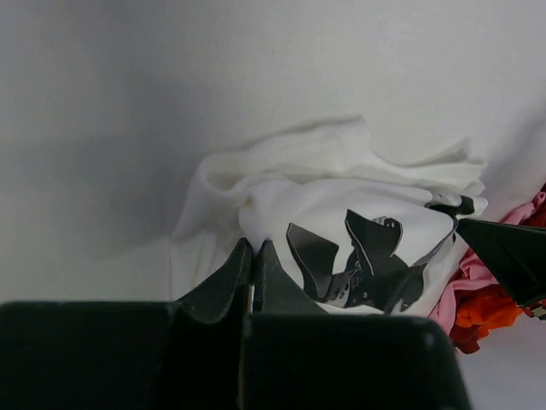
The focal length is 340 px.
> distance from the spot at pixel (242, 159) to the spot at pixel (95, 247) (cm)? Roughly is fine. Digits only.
7
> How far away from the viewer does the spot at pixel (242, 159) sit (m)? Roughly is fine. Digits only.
0.15
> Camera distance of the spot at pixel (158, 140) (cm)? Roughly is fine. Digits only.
12
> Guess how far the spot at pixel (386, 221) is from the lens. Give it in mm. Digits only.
199
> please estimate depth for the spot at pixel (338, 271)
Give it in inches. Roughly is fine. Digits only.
7
